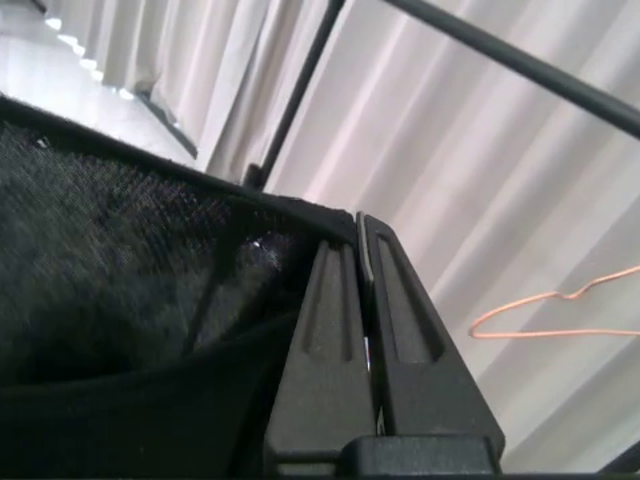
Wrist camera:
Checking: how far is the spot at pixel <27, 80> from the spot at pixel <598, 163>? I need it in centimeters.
257.2 cm

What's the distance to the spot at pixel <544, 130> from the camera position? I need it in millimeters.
1148 mm

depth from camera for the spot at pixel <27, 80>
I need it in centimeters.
220.4 cm

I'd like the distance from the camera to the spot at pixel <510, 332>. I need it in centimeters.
124.8 cm

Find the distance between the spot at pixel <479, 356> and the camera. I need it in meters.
1.303 m

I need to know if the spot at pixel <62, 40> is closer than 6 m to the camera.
yes

